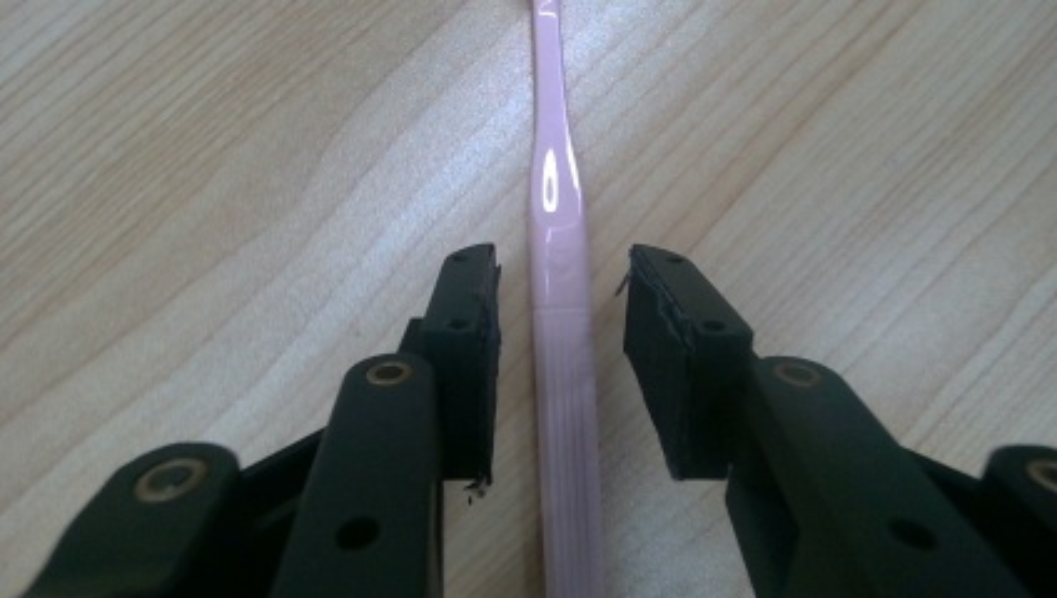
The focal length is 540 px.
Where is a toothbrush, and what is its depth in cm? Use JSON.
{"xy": [569, 492], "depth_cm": 12.1}
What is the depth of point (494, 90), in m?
0.125
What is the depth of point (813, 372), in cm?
7.4
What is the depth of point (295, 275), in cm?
12.1
